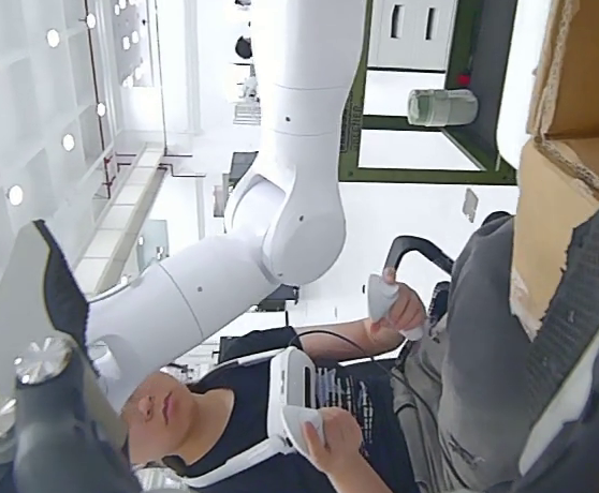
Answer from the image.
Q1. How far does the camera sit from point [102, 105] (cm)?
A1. The camera is 737.6cm from point [102, 105].

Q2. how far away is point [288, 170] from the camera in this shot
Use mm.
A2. Its depth is about 475mm.

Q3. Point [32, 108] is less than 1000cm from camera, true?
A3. yes

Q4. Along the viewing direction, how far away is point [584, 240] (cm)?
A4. The depth is 9.6cm.

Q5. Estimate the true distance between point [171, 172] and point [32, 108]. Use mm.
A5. ~1868mm

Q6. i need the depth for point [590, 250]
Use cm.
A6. It's about 9.2cm away.

